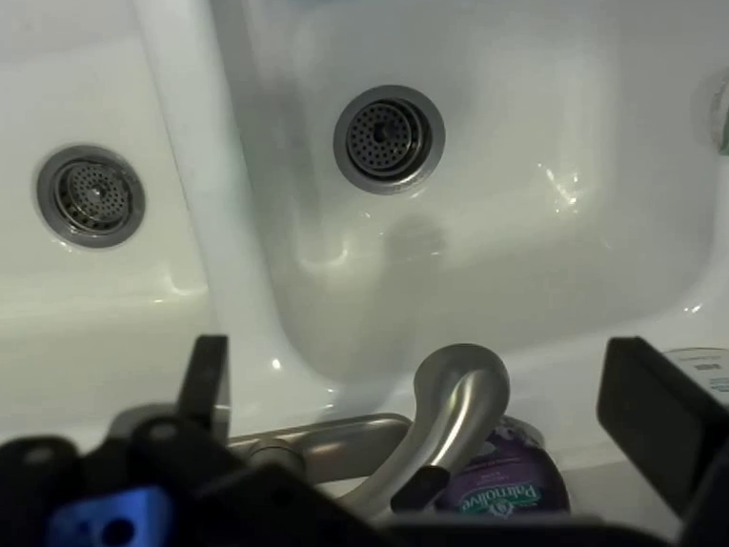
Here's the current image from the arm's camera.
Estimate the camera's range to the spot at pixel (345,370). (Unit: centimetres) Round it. Roughly 63 cm from the viewpoint.
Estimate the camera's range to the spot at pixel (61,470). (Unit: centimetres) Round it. Maybe 10 cm.
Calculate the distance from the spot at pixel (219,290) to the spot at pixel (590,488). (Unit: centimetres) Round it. Just about 38 cm.
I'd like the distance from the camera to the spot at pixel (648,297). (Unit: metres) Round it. 0.63 m, roughly.
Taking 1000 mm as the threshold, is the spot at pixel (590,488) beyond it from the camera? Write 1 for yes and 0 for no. 0
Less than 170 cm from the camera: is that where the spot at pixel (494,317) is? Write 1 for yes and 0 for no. 1
